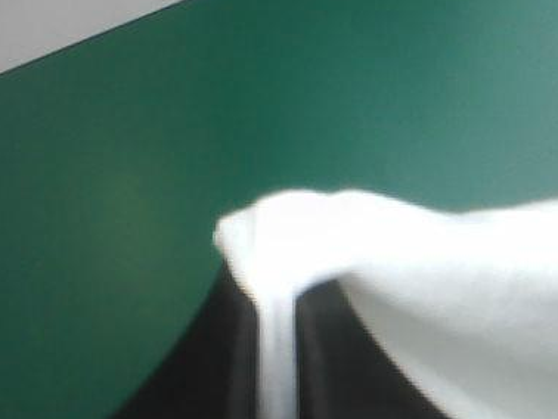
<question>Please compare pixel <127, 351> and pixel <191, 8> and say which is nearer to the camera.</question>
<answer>Pixel <127, 351> sits closer.</answer>
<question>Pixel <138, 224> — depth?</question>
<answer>The depth is 52 cm.</answer>
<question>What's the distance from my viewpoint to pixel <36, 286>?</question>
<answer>I'd estimate 53 cm.</answer>
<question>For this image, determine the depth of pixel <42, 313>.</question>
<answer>Estimated at 52 cm.</answer>
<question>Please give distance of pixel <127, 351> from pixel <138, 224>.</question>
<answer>I get 9 cm.</answer>
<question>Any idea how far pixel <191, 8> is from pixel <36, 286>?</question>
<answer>I get 25 cm.</answer>
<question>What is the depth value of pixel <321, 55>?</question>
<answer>Approximately 53 cm.</answer>
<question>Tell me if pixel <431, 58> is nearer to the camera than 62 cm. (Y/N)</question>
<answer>Y</answer>
